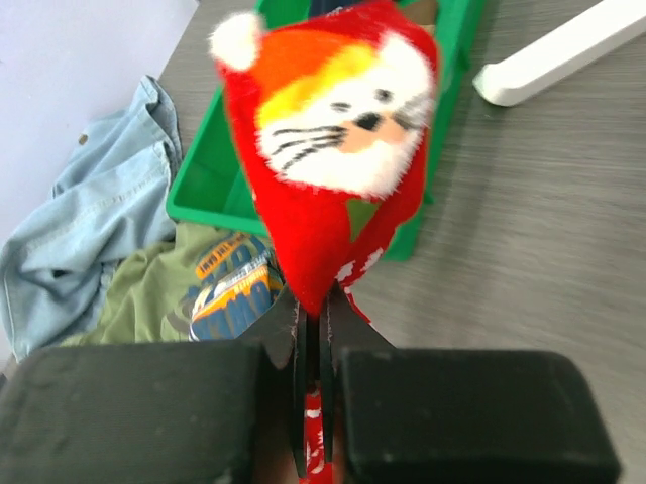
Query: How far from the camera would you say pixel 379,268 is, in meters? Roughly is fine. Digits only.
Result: 0.31
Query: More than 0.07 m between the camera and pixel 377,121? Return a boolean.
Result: true
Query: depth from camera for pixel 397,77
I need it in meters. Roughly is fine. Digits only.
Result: 0.11
